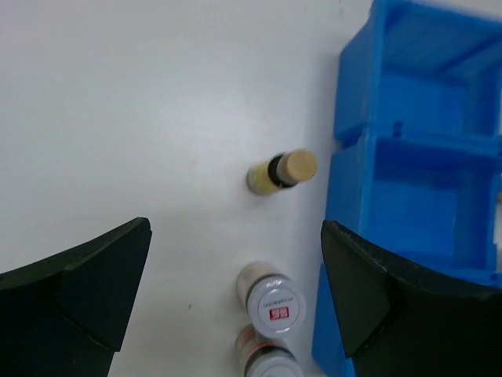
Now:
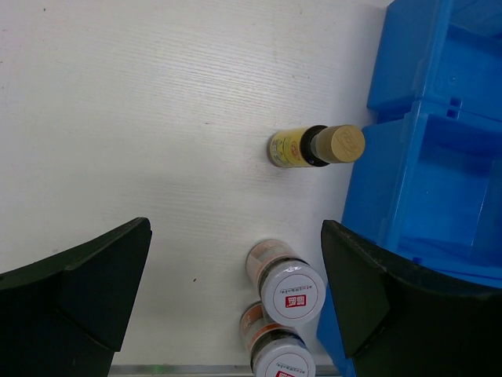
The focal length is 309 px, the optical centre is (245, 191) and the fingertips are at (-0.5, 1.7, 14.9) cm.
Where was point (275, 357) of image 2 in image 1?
[265, 370]
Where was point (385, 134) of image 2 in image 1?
[347, 158]
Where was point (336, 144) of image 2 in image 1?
[291, 166]
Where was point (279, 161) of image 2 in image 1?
[257, 189]
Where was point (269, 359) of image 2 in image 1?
[259, 372]
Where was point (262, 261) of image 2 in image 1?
[248, 281]
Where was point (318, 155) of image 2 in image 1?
[282, 178]
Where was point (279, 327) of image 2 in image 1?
[269, 343]
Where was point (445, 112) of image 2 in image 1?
[392, 133]
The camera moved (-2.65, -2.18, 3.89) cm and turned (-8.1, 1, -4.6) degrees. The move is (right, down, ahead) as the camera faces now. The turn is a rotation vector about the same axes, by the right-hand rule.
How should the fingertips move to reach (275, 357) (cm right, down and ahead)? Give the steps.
Match in image 1: (265, 370)
Lens distortion: small
With the camera's turn undone = (265, 370) rotated by (8.1, -1, 4.6) degrees = (247, 316)
Shift in y = 316 - 357 = -41 px
Pixels from centre = 316 - 191 = 125 px
Depth = (focal length × move down - pixels from centre × move ahead) / shift = (309 × (-2.18) - 125 × 3.89) / (-41) = (-673.62 - 486.25) / (-41) = -1159.87 / (-41) = 28.3 cm
Right of the camera ≈ 2.8 cm
Down from the camera ≈ 15.4 cm
From the fingertips = (right, down, depth) - fingertips = (2.8, 15.4, 28.3) - (-0.5, 1.7, 14.9) = (3.3, 13.7, 13.4) cm
Would the fingertips close on that exact spot? no
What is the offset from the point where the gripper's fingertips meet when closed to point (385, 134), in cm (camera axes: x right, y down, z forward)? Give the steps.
Match in image 1: (347, 158)
Lens distortion: small
With the camera's turn undone = (347, 158) rotated by (8.1, -1, 4.6) degrees = (348, 122)
Shift in x = 348 - 385 = -37 px
Pixels from centre = 348 - 245 = 103 px
Depth = (focal length × move right - pixels from centre × move ahead) / shift = (309 × (-2.65) - 103 × 3.89) / (-37) = (-818.85 - 400.67) / (-37) = -1219.52 / (-37) = 33.0 cm
Right of the camera = (x - centre x) × depth / focal length = (385 - 245) × 33.0 / 309 = 15.0 cm
Down from the camera = (y - centre y) × depth / focal length = (134 - 191) × 33.0 / 309 = -6.1 cm
From the fingertips = (right, down, depth) - fingertips = (15.0, -6.1, 33.0) - (-0.5, 1.7, 14.9) = (15.5, -7.8, 18.1) cm
Would the fingertips close on that exact spot? no
